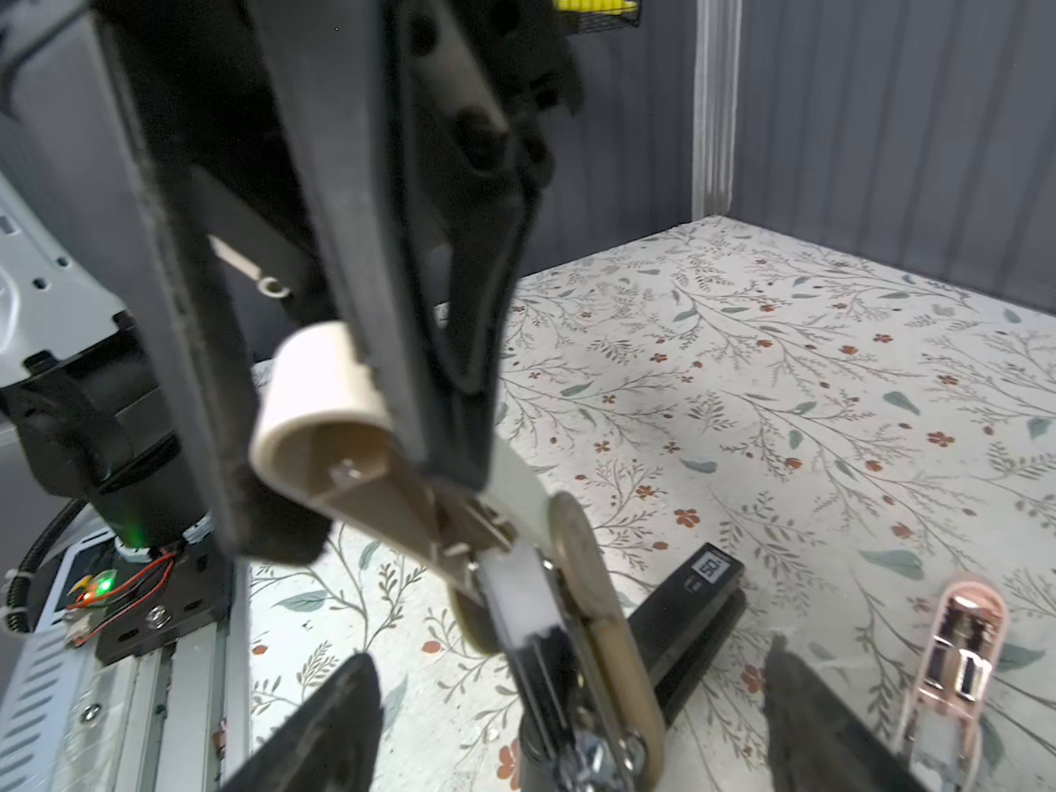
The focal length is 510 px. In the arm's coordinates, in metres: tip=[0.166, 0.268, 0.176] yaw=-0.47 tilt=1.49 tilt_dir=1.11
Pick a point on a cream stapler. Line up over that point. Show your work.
Cream stapler: at (582, 578)
Spot straight below the gripper: (578, 750)
Gap right in the image: about 0.003 m
Gap up in the image: about 0.016 m
Image right, in the arm's axes = (cos(yaw), sin(yaw)) = (cos(-0.47), sin(-0.47)) = (0.892, -0.453)
Image up, in the arm's axes = (-sin(yaw), cos(yaw)) = (0.453, 0.892)
Move = gap right * image right + gap up * image up = 0.003 * (0.892, -0.453) + 0.016 * (0.453, 0.892) = (0.010, 0.013) m
New position = tip + move = (0.166, 0.268) + (0.010, 0.013) = (0.176, 0.281) m
Distance to move = sqrt(0.010^2 + 0.013^2) = 0.016 m
Lined up before moving (within 0.02 m)? 0.016 < 0.02, so yes
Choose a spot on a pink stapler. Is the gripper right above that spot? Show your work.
Pink stapler: at (964, 656)
Spot straight below the gripper: (578, 750)
Gap right in the image: about 0.153 m
Gap up in the image: about 0.070 m
Image right, in the arm's axes = (cos(yaw), sin(yaw)) = (cos(-0.47), sin(-0.47)) = (0.892, -0.453)
Image up, in the arm's axes = (-sin(yaw), cos(yaw)) = (0.453, 0.892)
Move = gap right * image right + gap up * image up = 0.153 * (0.892, -0.453) + 0.070 * (0.453, 0.892) = (0.168, -0.007) m
New position = tip + move = (0.166, 0.268) + (0.168, -0.007) = (0.334, 0.261) m
Distance to move = sqrt(0.168^2 + (-0.007)^2) = 0.168 m
Lined up (within 0.02 m)? 0.168 >= 0.02, so no
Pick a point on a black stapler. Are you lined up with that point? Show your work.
Black stapler: at (692, 618)
Spot straight below the gripper: (578, 750)
Gap right in the image: about 0.046 m
Gap up in the image: about 0.096 m
Image right, in the arm's axes = (cos(yaw), sin(yaw)) = (cos(-0.47), sin(-0.47)) = (0.892, -0.453)
Image up, in the arm's axes = (-sin(yaw), cos(yaw)) = (0.453, 0.892)
Move = gap right * image right + gap up * image up = 0.046 * (0.892, -0.453) + 0.096 * (0.453, 0.892) = (0.085, 0.065) m
New position = tip + move = (0.166, 0.268) + (0.085, 0.065) = (0.251, 0.333) m
Distance to move = sqrt(0.085^2 + 0.065^2) = 0.107 m
Lined up (within 0.02 m)? 0.107 >= 0.02, so no
